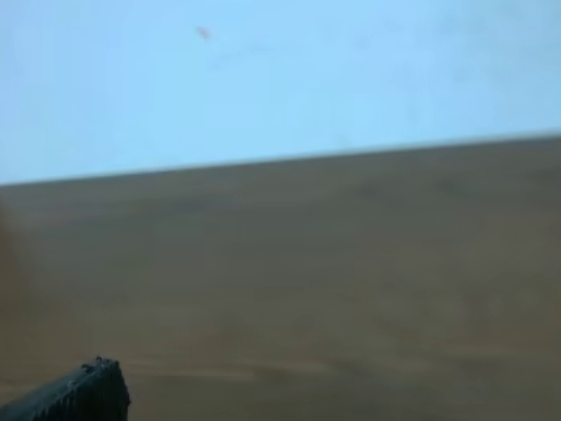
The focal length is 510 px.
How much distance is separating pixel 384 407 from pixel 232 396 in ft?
0.335

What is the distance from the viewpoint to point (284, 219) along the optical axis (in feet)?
1.728

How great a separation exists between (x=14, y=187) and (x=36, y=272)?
0.777 ft

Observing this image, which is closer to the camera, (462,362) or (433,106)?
(462,362)

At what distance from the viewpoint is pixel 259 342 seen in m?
0.386

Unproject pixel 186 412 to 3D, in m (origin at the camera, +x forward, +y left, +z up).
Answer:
(0.345, 0.060, -0.133)

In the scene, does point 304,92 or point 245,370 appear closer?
point 245,370

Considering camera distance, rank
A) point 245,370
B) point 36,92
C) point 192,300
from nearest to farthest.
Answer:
1. point 245,370
2. point 192,300
3. point 36,92

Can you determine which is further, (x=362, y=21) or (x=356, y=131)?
(x=356, y=131)

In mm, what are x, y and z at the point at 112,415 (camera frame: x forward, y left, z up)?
(99, 30, -38)

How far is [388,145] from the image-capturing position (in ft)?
1.998

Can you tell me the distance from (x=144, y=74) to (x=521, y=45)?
42.8 centimetres

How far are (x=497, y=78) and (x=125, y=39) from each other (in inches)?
16.58

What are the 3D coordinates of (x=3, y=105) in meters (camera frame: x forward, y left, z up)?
(0.665, 0.330, 0.127)

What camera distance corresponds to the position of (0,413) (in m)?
0.077

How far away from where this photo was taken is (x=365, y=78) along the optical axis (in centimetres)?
57.0

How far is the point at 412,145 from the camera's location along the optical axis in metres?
0.604

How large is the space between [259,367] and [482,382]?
0.503 ft

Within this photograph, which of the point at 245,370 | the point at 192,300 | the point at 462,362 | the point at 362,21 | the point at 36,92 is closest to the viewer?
the point at 462,362

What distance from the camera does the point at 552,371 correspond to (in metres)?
0.305

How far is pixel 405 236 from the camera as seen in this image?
45.9cm

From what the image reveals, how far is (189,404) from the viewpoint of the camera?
350 mm

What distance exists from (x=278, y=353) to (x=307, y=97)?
12.78 inches
